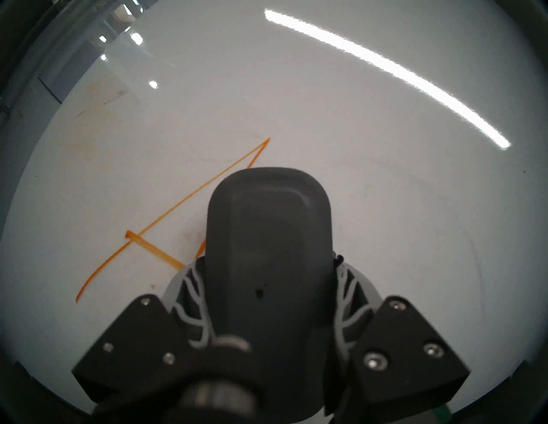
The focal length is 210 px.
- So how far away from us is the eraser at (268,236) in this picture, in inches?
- approximately 3.8 inches
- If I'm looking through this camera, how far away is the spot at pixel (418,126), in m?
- approximately 0.119 meters
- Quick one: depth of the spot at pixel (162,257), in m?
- approximately 0.121 meters
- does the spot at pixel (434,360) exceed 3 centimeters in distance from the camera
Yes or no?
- yes
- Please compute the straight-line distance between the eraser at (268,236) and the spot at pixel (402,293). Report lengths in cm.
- approximately 8.0 centimeters
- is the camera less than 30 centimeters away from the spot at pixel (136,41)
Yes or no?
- yes
